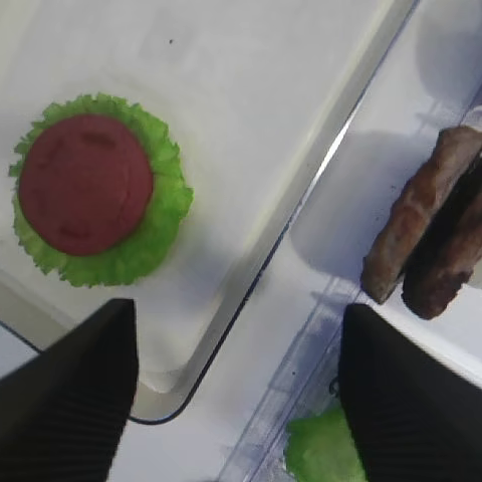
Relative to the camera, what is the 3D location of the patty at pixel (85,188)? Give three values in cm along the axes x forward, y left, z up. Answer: (29.2, 9.5, 2.2)
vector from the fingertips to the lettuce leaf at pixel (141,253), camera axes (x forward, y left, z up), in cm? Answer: (17.0, 6.2, 0.9)
